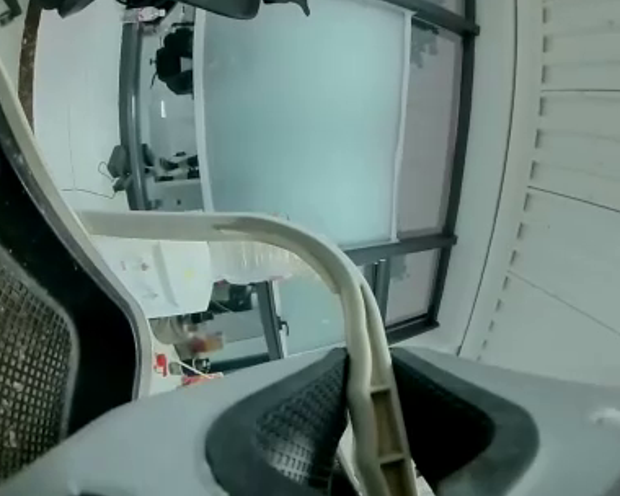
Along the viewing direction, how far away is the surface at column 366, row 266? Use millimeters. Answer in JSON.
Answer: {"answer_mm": 1739}
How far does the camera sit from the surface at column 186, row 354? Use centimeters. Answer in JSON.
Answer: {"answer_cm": 164.4}
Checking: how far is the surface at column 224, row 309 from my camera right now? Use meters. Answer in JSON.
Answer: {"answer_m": 1.970}
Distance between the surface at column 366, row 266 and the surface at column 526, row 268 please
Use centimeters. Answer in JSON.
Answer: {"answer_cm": 129.6}
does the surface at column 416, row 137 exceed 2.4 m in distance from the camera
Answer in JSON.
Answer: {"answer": false}
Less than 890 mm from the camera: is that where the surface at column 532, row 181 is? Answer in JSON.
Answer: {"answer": false}
